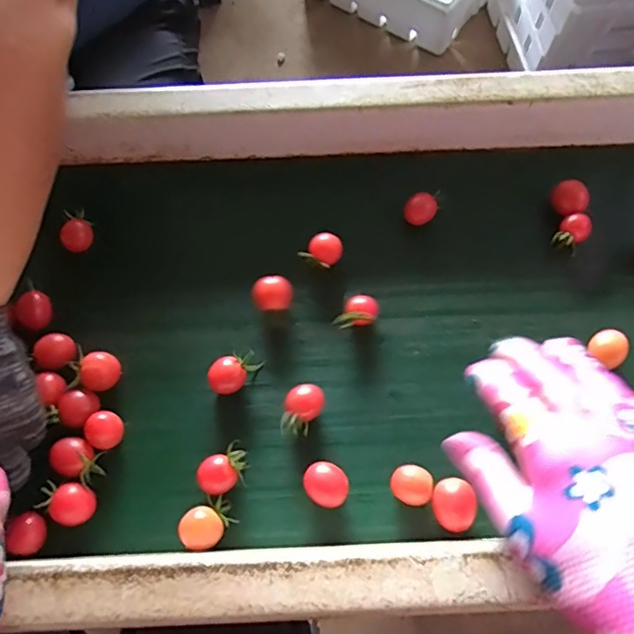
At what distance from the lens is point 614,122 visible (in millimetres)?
426

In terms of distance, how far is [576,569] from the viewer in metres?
0.237

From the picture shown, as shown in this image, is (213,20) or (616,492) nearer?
(616,492)

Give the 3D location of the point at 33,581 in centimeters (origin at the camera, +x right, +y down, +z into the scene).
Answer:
(-15.3, 14.2, 28.4)

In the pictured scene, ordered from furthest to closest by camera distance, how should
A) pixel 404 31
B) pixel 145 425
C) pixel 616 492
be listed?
pixel 404 31
pixel 145 425
pixel 616 492

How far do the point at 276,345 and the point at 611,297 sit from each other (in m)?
0.254

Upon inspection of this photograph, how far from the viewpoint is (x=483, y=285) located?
0.403 meters

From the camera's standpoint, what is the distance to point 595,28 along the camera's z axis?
95.3 cm

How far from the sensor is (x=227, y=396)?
37.3 cm

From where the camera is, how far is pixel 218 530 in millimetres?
330

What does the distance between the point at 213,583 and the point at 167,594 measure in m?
0.025

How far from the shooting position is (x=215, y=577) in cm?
28.3

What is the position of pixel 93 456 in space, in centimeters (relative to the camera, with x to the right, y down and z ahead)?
(-14.9, 9.3, 35.1)

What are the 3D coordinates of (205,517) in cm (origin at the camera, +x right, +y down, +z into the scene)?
(-7.0, 12.6, 33.1)

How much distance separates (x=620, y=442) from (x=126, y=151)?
0.402 m

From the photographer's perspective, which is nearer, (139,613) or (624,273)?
(139,613)

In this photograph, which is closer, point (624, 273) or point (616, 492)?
point (616, 492)

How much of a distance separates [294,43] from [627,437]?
4.049ft

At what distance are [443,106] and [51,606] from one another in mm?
417

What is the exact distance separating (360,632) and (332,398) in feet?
1.814

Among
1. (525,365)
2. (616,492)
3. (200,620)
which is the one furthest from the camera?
(525,365)

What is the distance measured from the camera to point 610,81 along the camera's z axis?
16.14 inches

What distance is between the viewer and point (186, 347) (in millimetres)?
390
